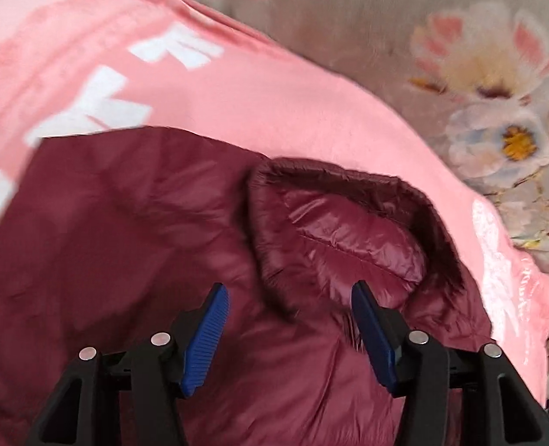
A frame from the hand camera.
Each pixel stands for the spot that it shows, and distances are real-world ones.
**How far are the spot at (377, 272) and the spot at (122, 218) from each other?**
roughly 21.6 cm

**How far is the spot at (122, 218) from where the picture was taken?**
roughly 15.4 cm

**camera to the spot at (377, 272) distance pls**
roughly 23.4 cm

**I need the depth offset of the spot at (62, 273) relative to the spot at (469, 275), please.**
roughly -14.8 cm

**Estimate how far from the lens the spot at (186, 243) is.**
roughly 16.9 cm

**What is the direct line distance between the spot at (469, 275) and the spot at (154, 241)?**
roughly 34.9 cm

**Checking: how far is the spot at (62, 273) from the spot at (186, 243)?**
roughly 8.7 cm

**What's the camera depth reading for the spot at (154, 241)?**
roughly 15.9 cm

